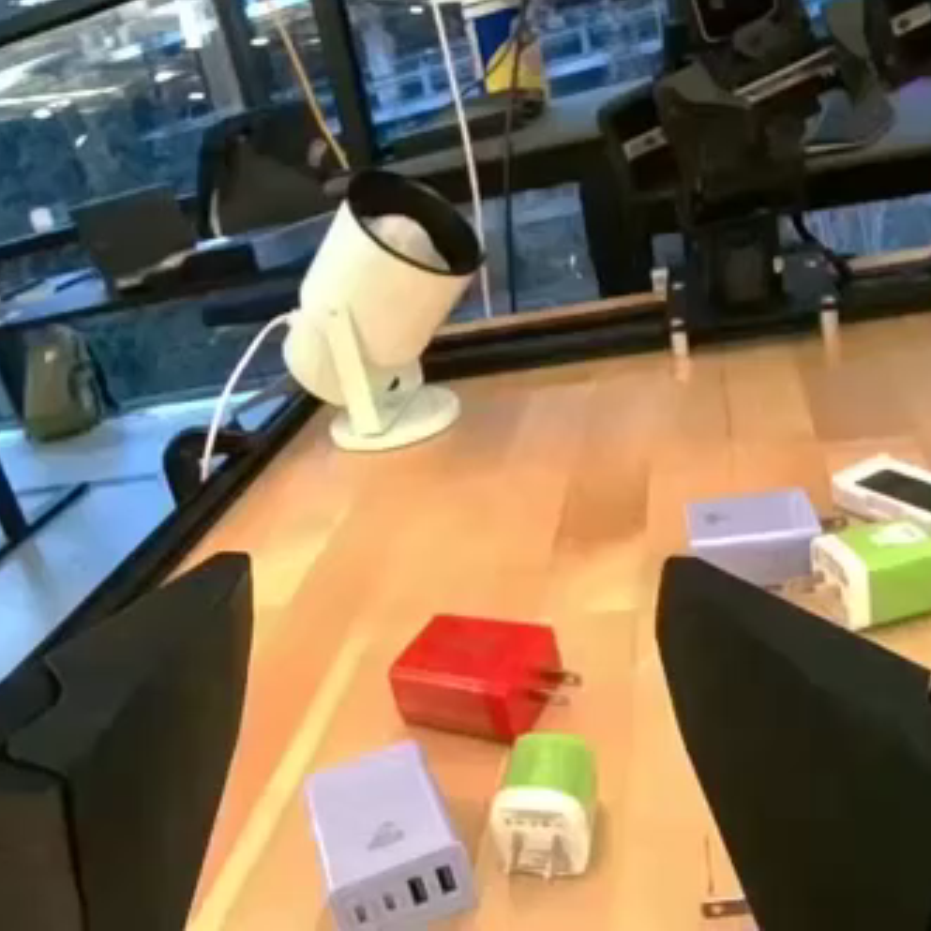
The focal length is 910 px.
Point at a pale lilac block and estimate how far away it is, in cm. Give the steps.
Position in the image: (383, 839)
Endpoints: (318, 859), (454, 825)
Size in pixels = √((454 − 318)² + (859 − 825)²) = 140 px
True size ≈ 4.5 cm
Distance = focal length × true size / size in pixels = 910 × 4.5 / 140 = 29.2 cm
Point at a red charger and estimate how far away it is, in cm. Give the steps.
Position in the image: (476, 676)
Endpoints: (398, 659), (552, 689)
Size in pixels = √((552 − 398)² + (689 − 659)²) = 157 px
True size ≈ 6.4 cm
Distance = focal length × true size / size in pixels = 910 × 6.4 / 157 = 37.1 cm
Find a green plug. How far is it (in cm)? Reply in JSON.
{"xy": [544, 791], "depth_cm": 28.9}
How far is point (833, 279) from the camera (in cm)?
70.4
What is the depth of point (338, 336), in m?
0.650
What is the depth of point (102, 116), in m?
3.274
